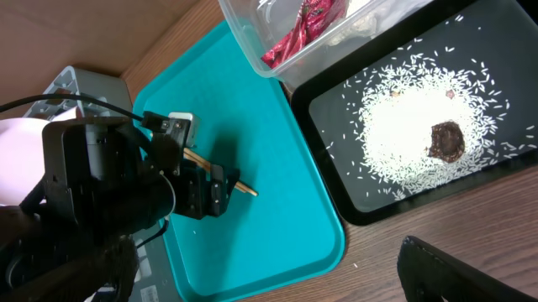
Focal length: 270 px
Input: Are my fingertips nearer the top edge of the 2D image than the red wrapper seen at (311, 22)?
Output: Nope.
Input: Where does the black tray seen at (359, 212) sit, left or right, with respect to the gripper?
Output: Right.
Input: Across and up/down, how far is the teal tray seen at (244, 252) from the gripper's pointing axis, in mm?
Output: Aligning the claw with the teal tray seen at (244, 252) in the tool frame takes 36 mm left and 243 mm down.
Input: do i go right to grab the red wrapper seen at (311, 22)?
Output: Yep
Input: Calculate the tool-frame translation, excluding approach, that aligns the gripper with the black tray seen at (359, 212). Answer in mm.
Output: To center the black tray seen at (359, 212) on the tool axis, the gripper moves 114 mm right and 141 mm down.
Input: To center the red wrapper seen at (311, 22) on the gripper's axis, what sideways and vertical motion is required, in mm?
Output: Move the gripper 51 mm right and 75 mm up.
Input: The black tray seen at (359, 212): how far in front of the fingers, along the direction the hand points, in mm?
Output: 205 mm forward.
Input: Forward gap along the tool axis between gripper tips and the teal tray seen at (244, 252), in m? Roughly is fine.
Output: Around 0.24 m forward.
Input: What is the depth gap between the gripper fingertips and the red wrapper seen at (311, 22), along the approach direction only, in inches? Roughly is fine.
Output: I'd say 11 in.
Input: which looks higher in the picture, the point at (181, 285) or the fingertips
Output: The fingertips are higher in the picture.
